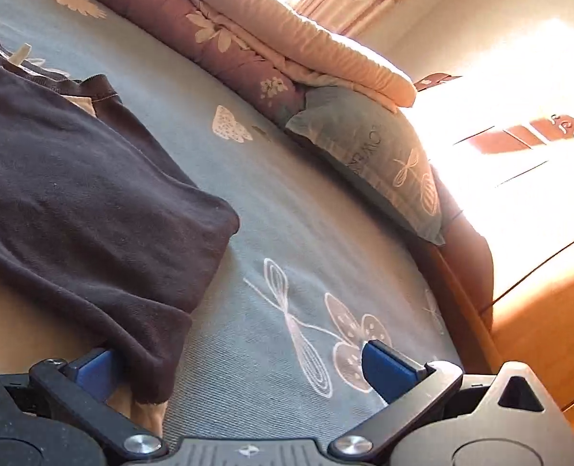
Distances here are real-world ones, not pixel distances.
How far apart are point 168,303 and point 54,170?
0.329 ft

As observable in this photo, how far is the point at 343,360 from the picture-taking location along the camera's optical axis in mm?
291

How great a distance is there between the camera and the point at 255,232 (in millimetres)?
334

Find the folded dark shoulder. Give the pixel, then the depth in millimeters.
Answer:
[69,198], 161 millimeters

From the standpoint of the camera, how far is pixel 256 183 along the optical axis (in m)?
0.418

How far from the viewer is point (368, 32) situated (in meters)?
2.089

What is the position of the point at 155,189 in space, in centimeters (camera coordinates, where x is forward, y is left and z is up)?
(22.0, 8.4, 2.9)

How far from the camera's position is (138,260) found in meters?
0.169

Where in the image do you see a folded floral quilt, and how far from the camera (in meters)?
(261, 25), 0.691 meters

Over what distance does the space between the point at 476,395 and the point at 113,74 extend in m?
0.437

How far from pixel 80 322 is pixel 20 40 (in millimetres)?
343

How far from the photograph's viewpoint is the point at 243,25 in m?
0.694

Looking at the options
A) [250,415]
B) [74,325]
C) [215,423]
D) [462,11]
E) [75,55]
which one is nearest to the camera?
[74,325]

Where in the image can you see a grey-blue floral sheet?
(309, 265)

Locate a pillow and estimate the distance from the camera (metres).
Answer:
[381,159], 0.709 metres

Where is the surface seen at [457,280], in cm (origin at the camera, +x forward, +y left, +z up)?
(69.4, -36.4, -9.4)

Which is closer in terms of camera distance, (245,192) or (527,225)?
(245,192)

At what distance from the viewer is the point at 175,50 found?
66.5cm

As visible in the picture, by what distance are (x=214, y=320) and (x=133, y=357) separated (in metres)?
0.102

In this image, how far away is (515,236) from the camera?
25.63 inches

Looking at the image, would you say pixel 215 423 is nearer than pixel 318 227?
Yes
